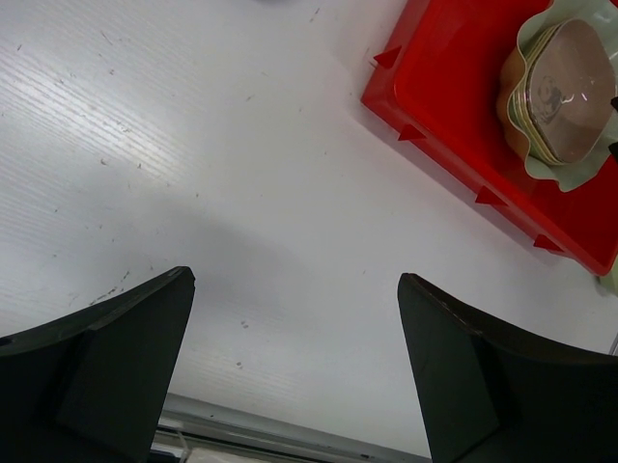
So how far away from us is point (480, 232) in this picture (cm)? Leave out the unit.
49.4

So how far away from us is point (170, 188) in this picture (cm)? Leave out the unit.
31.7

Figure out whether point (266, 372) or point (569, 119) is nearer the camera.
point (266, 372)

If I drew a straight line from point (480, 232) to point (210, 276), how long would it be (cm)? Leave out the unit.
34.9

